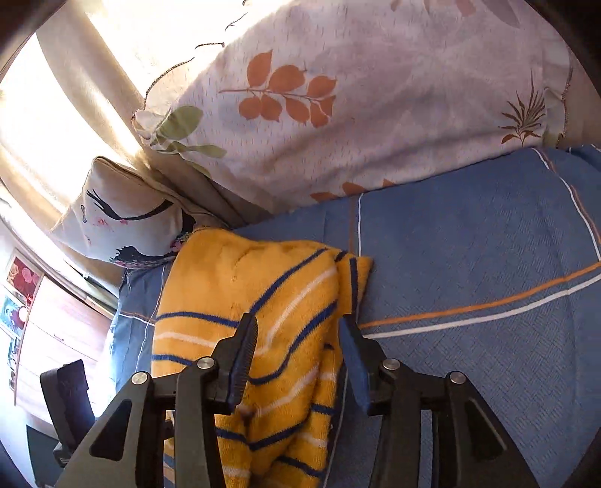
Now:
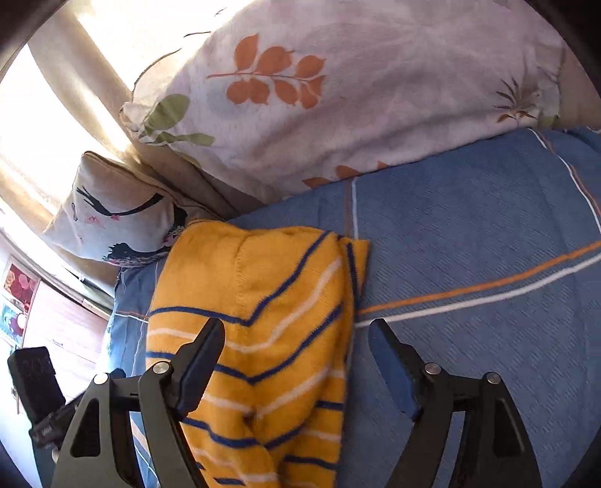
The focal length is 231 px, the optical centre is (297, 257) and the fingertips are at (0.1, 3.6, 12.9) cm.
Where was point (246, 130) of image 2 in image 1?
[257, 144]
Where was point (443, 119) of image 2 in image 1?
[449, 139]
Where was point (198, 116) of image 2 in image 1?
[210, 128]
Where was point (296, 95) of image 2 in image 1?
[307, 114]
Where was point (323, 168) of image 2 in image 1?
[330, 184]
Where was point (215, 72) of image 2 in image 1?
[227, 87]
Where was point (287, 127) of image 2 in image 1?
[297, 144]
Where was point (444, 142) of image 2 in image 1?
[449, 162]
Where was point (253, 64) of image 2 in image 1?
[266, 81]
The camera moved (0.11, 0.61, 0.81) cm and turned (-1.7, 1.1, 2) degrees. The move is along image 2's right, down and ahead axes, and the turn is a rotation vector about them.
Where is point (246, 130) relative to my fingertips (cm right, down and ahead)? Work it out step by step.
Match in image 1: (257, 144)
Lens distortion: too large to triangulate
Estimated depth ≈ 18.3 cm
Right of the camera ≈ -4.5 cm
Down from the camera ≈ -11.6 cm
From the fingertips = (right, down, depth) - fingertips = (-4.5, -11.6, 18.3) - (0.1, 3.6, 12.9) = (-4.6, -15.2, 5.4) cm
Would closing now pinch that exact spot? no
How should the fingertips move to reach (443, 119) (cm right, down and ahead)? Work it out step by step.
Match in image 1: (449, 139)
Lens distortion: too large to triangulate
Estimated depth ≈ 14.3 cm
Right of the camera ≈ 12.6 cm
Down from the camera ≈ -12.0 cm
From the fingertips = (right, down, depth) - fingertips = (12.6, -12.0, 14.3) - (0.1, 3.6, 12.9) = (12.5, -15.6, 1.4) cm
Would closing now pinch that exact spot? no
